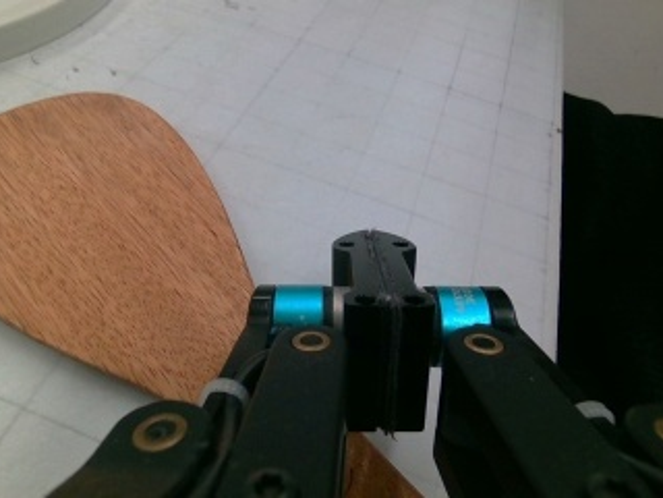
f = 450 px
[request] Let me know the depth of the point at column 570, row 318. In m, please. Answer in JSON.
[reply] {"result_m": 0.224}
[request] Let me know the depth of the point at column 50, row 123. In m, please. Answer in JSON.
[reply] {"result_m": 0.142}
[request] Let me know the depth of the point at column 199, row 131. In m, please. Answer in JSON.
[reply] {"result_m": 0.161}
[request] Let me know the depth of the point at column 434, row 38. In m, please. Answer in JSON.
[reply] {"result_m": 0.223}
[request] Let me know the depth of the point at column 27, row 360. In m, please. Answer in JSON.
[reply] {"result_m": 0.106}
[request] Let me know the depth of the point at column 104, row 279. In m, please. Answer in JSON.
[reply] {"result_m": 0.115}
